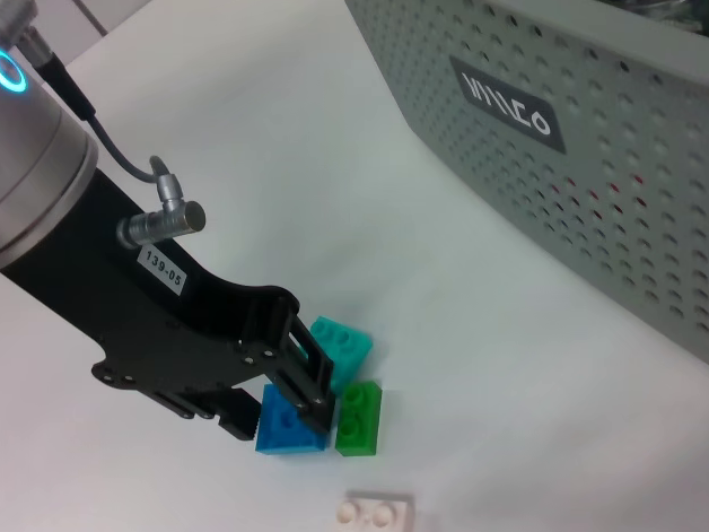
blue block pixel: (288, 424)
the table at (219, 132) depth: 19.3 inches
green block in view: Y
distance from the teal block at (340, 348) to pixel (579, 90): 6.9 inches
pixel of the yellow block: no yellow block visible
